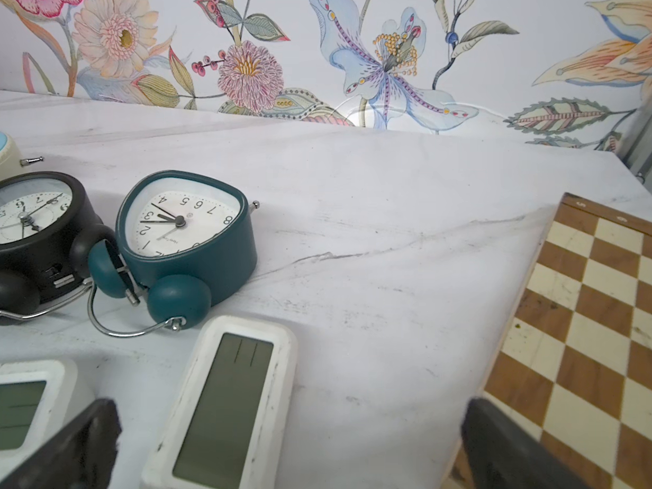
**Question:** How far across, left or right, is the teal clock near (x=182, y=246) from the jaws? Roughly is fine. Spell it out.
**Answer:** Seven centimetres left

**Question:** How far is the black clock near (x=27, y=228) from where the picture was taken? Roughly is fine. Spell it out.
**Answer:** Twenty-four centimetres

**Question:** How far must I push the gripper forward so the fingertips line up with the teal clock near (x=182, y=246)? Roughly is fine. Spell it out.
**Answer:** Twelve centimetres

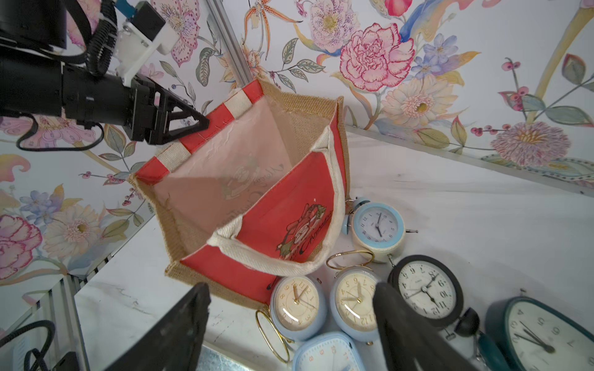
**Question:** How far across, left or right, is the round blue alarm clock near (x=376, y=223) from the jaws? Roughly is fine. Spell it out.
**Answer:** Fourteen centimetres right

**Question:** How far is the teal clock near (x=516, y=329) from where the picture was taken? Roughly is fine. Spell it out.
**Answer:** Twenty-three centimetres

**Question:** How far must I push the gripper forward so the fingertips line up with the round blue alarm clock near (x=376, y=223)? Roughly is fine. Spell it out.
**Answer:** Twenty-one centimetres

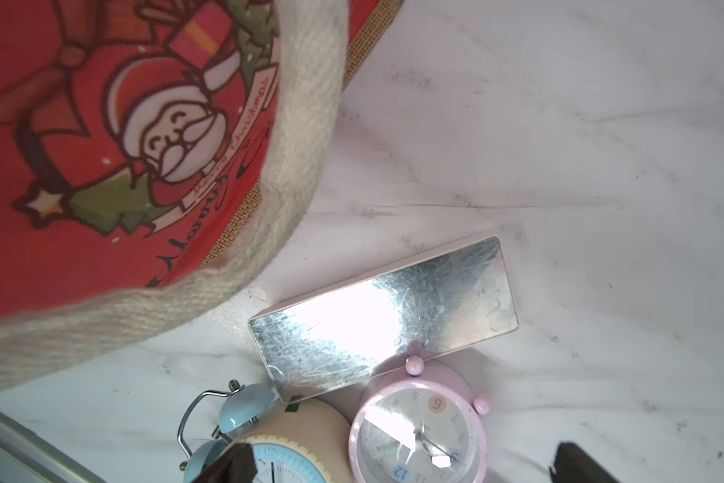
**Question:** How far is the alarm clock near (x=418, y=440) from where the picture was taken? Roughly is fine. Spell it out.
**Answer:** Twenty-one centimetres

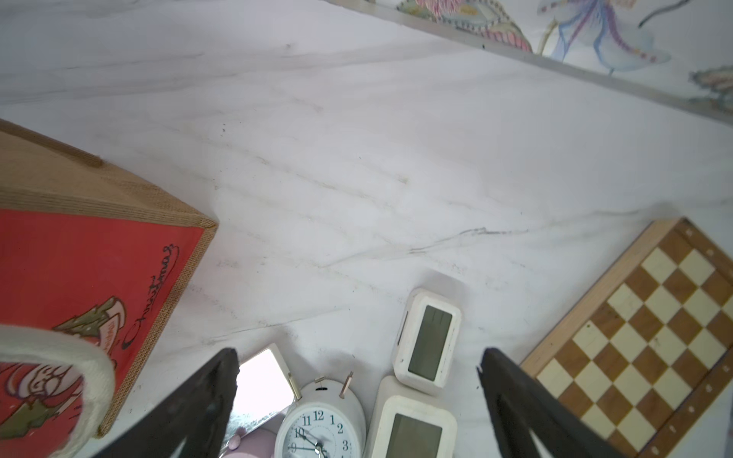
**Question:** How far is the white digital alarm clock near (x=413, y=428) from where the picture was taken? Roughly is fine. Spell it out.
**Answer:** Twenty-four centimetres

